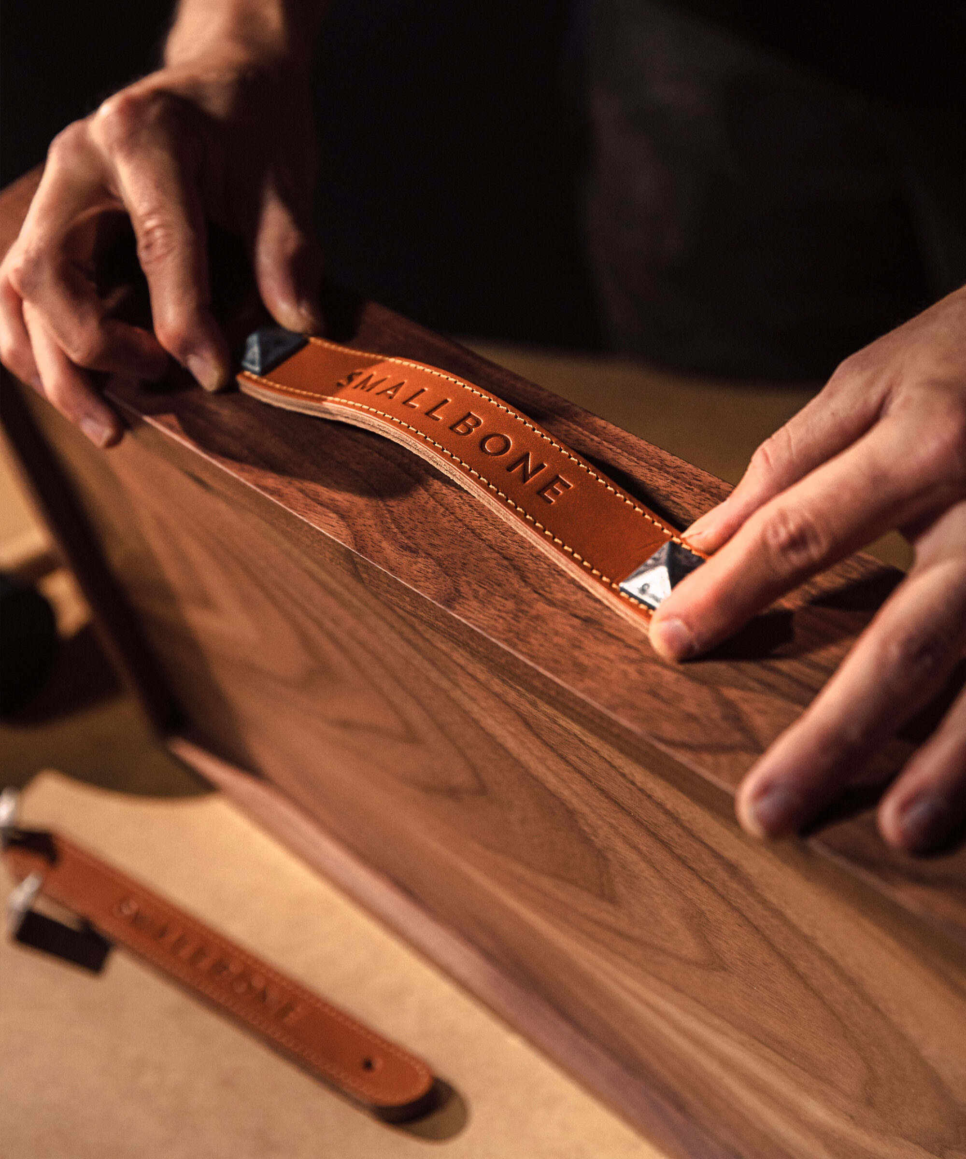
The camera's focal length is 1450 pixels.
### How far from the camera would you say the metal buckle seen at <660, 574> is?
46.3 cm from the camera.

